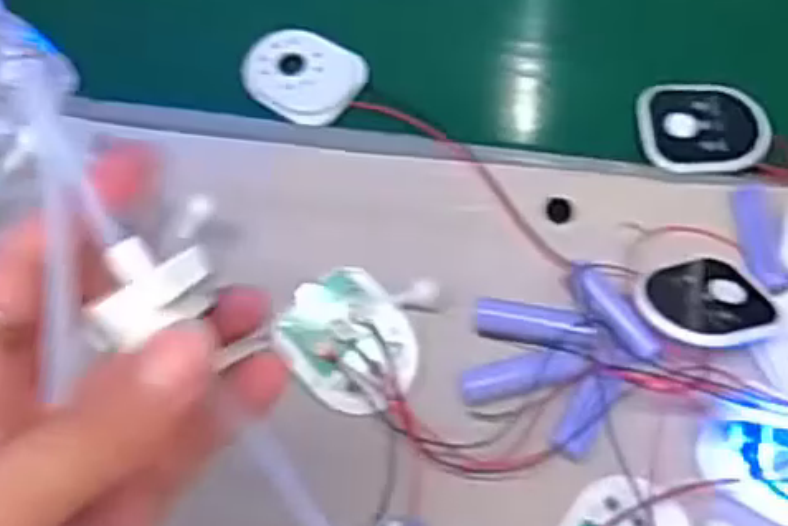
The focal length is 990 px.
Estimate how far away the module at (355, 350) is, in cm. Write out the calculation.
Edges: (305, 281), (385, 407)
Real size ≈ 6.1 cm
Size in the image = √((385 − 305)² + (407 − 281)²) = 149 px
Distance from the camera = focal length × real size / size in the image = 990 × 6.1 / 149 = 40.5 cm
